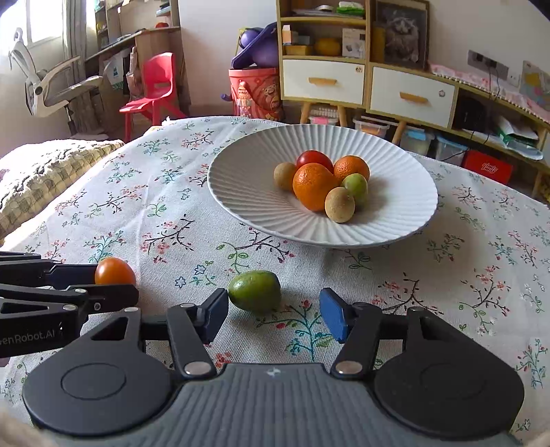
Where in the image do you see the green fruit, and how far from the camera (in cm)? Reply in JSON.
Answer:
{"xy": [254, 291], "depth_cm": 14.5}

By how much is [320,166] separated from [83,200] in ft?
0.961

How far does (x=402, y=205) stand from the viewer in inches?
7.68

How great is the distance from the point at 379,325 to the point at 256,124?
0.369 m

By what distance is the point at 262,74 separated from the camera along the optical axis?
99.8cm

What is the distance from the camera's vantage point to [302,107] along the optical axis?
1068 millimetres

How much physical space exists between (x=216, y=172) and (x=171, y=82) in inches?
49.11

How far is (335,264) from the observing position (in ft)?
0.592

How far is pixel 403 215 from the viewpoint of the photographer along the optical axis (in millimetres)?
181

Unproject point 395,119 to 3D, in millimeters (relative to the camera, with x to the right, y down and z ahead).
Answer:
(531, -497, 942)

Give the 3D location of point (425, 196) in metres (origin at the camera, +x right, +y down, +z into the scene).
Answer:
(0.128, -0.031, 0.186)

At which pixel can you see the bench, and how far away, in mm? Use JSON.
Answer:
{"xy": [103, 213], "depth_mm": 244}

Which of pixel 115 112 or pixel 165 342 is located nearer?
pixel 165 342

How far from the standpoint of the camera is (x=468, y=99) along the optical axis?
2.366 feet

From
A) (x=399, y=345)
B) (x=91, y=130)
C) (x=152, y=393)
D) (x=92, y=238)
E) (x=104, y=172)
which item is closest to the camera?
(x=152, y=393)

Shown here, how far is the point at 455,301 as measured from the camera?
0.494 feet

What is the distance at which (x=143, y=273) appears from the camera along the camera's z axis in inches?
7.11

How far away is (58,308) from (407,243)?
0.798 ft

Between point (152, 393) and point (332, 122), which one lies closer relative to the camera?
point (152, 393)
